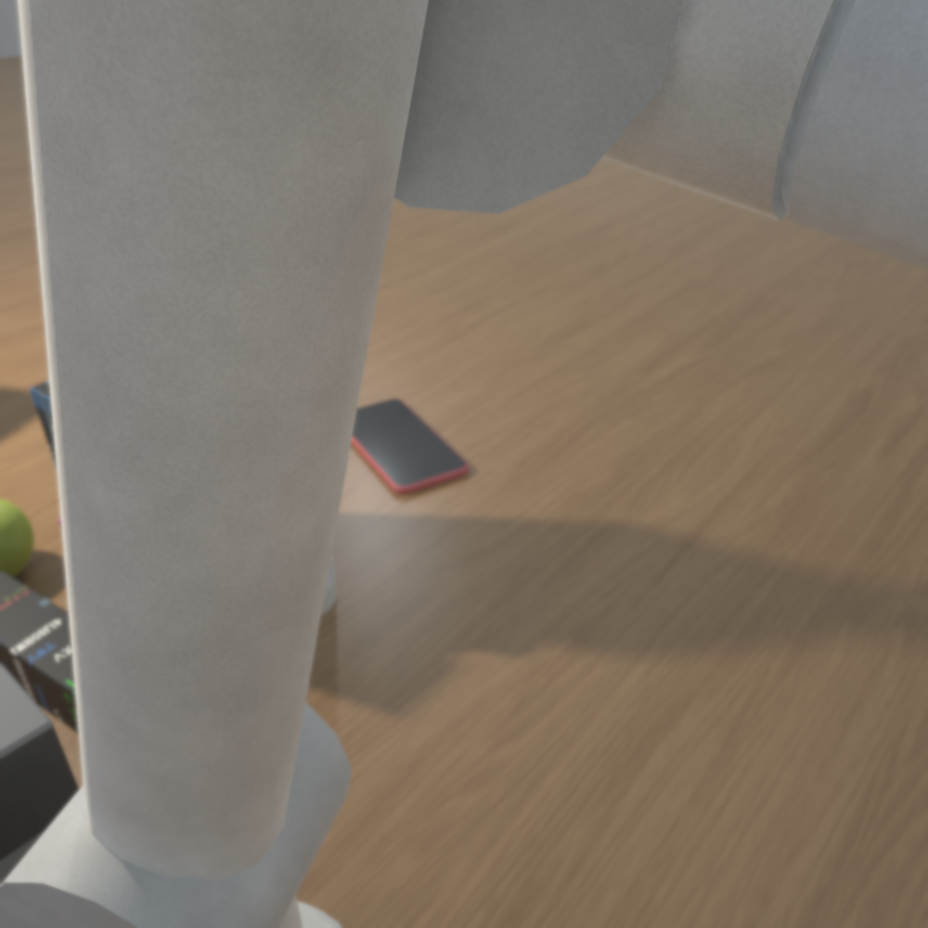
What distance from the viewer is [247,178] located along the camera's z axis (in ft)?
0.409

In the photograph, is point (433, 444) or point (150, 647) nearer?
point (150, 647)

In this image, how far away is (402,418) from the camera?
821 millimetres

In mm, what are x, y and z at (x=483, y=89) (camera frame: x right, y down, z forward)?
(3, -65, 151)

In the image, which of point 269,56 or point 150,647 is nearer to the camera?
point 269,56

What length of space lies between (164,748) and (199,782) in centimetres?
1.7

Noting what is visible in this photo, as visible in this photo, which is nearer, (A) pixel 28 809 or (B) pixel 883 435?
(A) pixel 28 809

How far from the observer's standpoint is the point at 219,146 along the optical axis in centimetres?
12.1

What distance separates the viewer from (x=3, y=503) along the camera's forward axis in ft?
2.062

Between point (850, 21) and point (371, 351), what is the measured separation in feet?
2.813

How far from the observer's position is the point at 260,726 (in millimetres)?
214

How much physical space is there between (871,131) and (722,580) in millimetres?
532

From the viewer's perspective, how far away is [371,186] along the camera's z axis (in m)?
0.140

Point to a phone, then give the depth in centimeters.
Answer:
[404,447], 77.5 centimeters

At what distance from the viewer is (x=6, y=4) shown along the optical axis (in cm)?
298.5

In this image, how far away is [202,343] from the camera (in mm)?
140

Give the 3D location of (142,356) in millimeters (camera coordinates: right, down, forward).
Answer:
(-53, -18, 142)

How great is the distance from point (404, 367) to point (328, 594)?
1.248 feet
